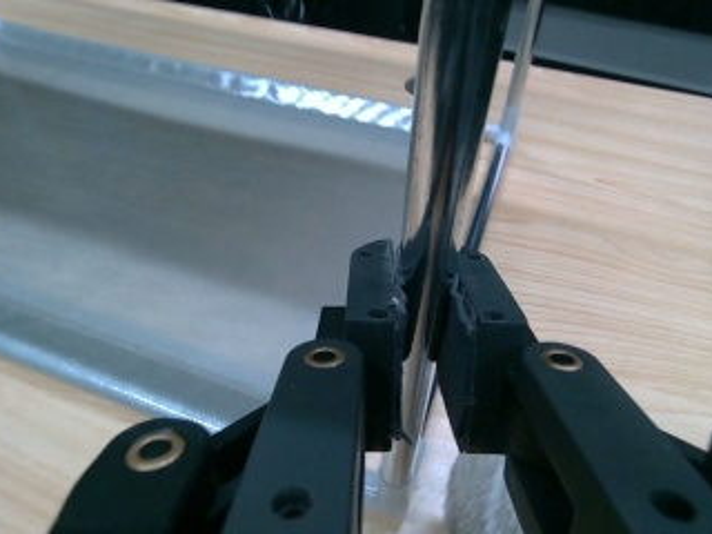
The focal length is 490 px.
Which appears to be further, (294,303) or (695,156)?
(695,156)

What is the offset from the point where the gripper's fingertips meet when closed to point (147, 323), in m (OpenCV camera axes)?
(-0.105, 0.019, 0.106)

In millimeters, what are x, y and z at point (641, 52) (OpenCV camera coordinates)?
(822, -617, 1346)

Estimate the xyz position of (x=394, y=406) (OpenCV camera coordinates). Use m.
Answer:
(0.006, 0.023, 0.079)

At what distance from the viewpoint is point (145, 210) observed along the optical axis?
273 mm

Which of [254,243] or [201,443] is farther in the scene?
[254,243]

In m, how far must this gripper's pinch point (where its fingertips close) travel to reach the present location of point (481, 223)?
0.173

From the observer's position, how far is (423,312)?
0.089 meters

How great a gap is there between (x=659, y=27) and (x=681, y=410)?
1532 mm

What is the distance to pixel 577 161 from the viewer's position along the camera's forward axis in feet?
1.061

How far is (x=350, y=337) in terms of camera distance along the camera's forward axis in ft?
0.250

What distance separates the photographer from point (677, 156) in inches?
13.08

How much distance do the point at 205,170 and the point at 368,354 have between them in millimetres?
256

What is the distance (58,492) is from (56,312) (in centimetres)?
8.5

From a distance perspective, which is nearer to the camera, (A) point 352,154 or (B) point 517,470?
(B) point 517,470

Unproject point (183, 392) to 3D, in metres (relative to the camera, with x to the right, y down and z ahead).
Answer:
(-0.068, 0.050, 0.194)

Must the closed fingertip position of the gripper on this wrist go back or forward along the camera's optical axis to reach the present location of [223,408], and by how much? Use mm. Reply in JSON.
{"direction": "forward", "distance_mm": 77}

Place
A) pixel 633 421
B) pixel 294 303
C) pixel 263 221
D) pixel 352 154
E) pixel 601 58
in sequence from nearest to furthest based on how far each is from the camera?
pixel 633 421, pixel 294 303, pixel 263 221, pixel 352 154, pixel 601 58

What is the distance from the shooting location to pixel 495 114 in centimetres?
36.7

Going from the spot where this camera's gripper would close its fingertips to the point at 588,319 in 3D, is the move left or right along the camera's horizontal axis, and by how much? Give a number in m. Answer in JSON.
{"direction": "right", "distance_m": 0.097}

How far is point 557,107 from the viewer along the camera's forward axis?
0.380 meters

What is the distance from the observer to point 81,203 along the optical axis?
0.906ft

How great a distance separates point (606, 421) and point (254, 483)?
4.1 cm

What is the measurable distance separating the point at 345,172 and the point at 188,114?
133mm

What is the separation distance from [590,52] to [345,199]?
4.746ft

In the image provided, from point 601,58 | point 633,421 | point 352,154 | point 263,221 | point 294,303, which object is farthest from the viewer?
point 601,58

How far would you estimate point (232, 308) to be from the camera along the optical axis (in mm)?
225
